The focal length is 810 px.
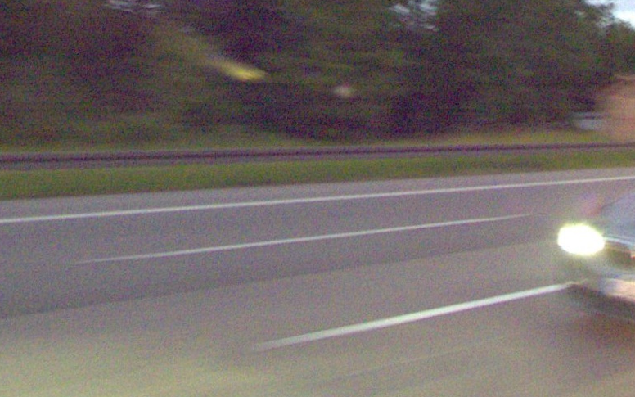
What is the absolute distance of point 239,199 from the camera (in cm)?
1488

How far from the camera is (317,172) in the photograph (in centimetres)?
1969

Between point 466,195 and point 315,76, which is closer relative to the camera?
point 466,195

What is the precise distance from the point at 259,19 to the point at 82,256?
6150 centimetres

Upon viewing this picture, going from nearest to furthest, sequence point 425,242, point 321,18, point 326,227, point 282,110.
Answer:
point 425,242
point 326,227
point 321,18
point 282,110

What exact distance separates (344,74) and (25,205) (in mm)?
20303

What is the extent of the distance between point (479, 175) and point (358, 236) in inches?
443

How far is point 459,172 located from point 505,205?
7.92 meters

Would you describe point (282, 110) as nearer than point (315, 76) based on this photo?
No

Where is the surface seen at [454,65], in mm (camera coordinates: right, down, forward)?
(7610, -7056, 44003)

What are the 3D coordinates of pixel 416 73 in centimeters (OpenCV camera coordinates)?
(643, -769, 5103)

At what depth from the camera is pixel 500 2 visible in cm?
4081

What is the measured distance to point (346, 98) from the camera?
36800 mm

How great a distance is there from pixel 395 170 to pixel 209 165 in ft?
15.0

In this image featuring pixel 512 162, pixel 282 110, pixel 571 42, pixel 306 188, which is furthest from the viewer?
pixel 571 42

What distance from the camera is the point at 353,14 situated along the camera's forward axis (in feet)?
116

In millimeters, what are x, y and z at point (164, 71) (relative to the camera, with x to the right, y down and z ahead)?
(-6875, -5599, 37497)

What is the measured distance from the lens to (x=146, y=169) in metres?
17.0

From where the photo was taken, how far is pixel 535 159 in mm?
25045

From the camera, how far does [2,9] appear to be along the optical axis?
63.3 meters

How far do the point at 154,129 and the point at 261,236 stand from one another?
18.6 metres

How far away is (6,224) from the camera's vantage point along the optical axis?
11.5m

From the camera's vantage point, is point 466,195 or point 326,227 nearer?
point 326,227
